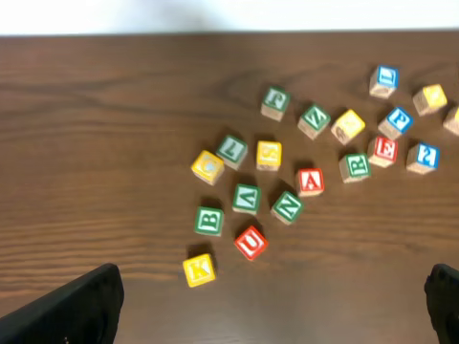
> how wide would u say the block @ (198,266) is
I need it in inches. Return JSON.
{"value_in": 1.2}
